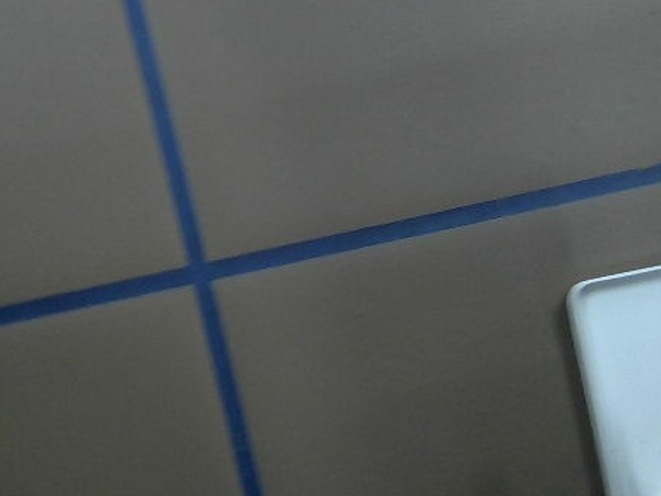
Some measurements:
<question>camera to the spot at pixel x=524, y=266 distance pls</question>
<answer>Around 37.4cm.</answer>
<question>Please compute the straight-line distance between the spot at pixel x=521, y=483 and the spot at pixel x=575, y=490.</question>
<answer>That's roughly 2.9cm.</answer>
<question>Report the depth value at the spot at pixel x=575, y=490.</question>
<answer>Depth: 37.7cm.</answer>
<question>I'd like the distance from the camera to the spot at pixel x=162, y=217.</question>
<answer>The depth is 35.8cm.</answer>
<question>distance from camera to the spot at pixel x=592, y=431?</question>
<answer>About 37.8cm.</answer>
<question>How far into the scene is the spot at pixel x=59, y=183, counting from the camera?</question>
<answer>About 35.4cm.</answer>
<question>If you measured straight from the spot at pixel x=59, y=183 to the spot at pixel x=162, y=217 with a ruler, what would you get?</question>
<answer>It comes to 5.6cm.</answer>
